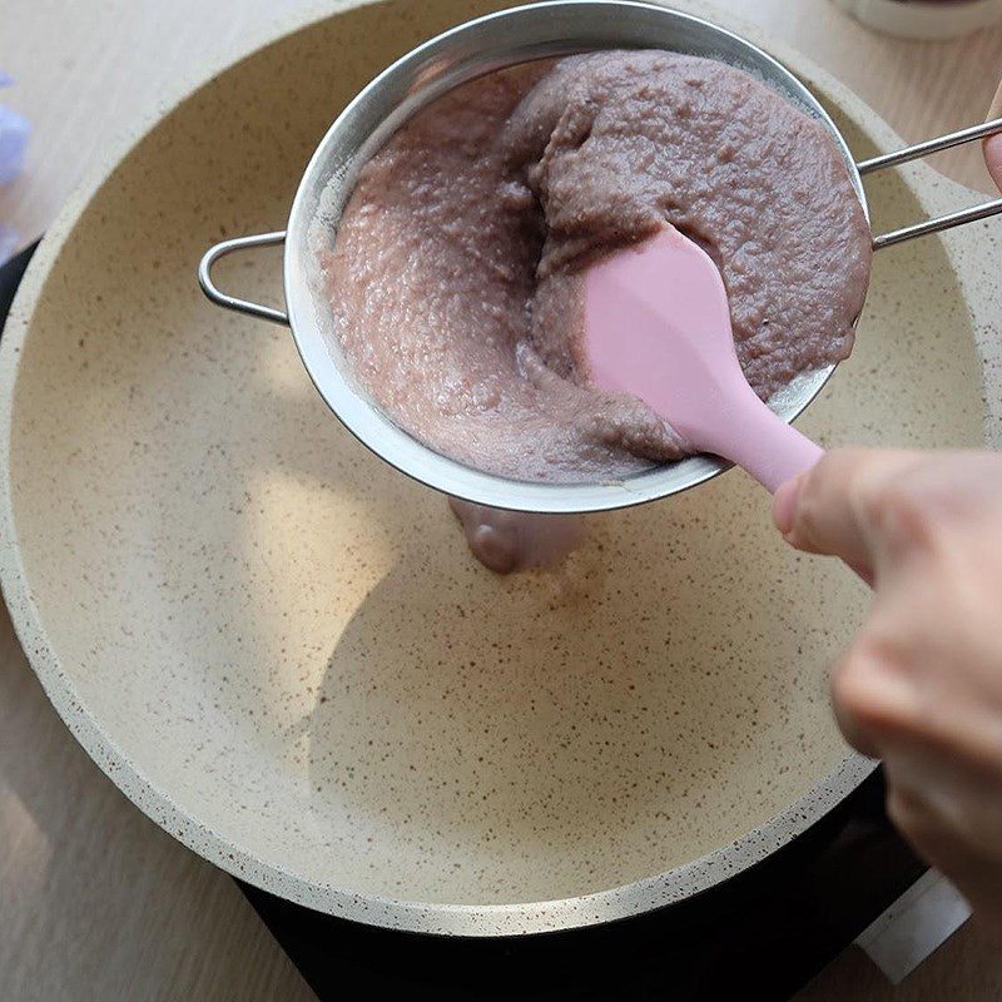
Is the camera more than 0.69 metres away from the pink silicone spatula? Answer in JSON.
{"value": false}

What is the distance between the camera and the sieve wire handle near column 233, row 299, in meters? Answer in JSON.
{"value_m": 0.473}

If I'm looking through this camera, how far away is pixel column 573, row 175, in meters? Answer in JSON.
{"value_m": 0.460}

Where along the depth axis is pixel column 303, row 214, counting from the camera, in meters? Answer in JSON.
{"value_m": 0.466}

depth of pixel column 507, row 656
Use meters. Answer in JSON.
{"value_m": 0.513}

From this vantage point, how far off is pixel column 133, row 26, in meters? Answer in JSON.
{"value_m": 0.609}

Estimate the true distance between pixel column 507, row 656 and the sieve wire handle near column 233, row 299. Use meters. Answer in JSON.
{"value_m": 0.130}

